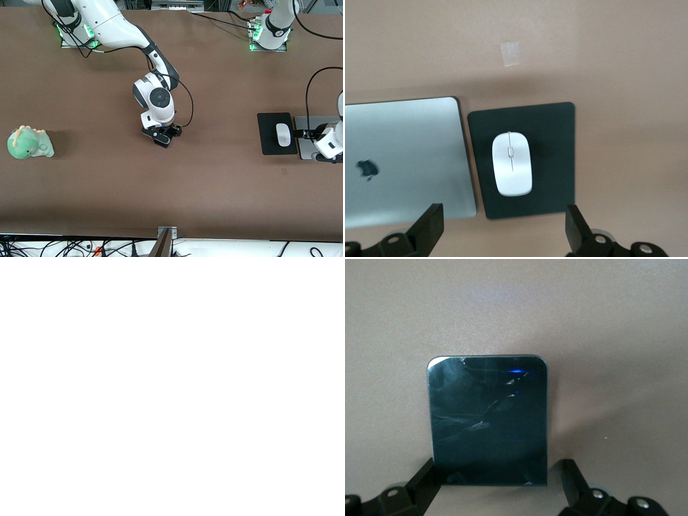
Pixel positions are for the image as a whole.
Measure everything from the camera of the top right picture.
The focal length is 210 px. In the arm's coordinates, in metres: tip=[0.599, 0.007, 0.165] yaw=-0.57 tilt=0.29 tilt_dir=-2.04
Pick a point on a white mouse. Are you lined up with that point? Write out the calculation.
White mouse: pixel (512, 163)
Where the gripper would land: (507, 133)
Gap right in the picture: about 0.006 m
Gap up in the picture: about -0.048 m
Picture right, in the arm's axes = (cos(yaw), sin(yaw)) = (cos(-0.57), sin(-0.57)) = (0.842, -0.540)
Picture up, in the arm's axes = (-sin(yaw), cos(yaw)) = (0.540, 0.842)
Move = gap right * picture right + gap up * picture up = 0.006 * (0.842, -0.540) + (-0.048) * (0.540, 0.842) = (-0.021, -0.044) m
Goal = tip + move = (0.599, 0.007) + (-0.021, -0.044) = (0.578, -0.037) m
Length of the move = sqrt((-0.021)^2 + (-0.044)^2) = 0.049 m
Lined up (within 0.02 m)? 0.049 >= 0.02, so no
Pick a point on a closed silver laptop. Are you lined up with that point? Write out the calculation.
Closed silver laptop: pixel (404, 155)
Where the gripper would land: (507, 133)
Gap right in the picture: about -0.158 m
Gap up in the picture: about -0.029 m
Picture right, in the arm's axes = (cos(yaw), sin(yaw)) = (cos(-0.57), sin(-0.57)) = (0.842, -0.540)
Picture up, in the arm's axes = (-sin(yaw), cos(yaw)) = (0.540, 0.842)
Move = gap right * picture right + gap up * picture up = -0.158 * (0.842, -0.540) + (-0.029) * (0.540, 0.842) = (-0.149, 0.061) m
Goal = tip + move = (0.599, 0.007) + (-0.149, 0.061) = (0.450, 0.068) m
Length of the move = sqrt((-0.149)^2 + 0.061^2) = 0.161 m
Lined up (within 0.02 m)? 0.161 >= 0.02, so no
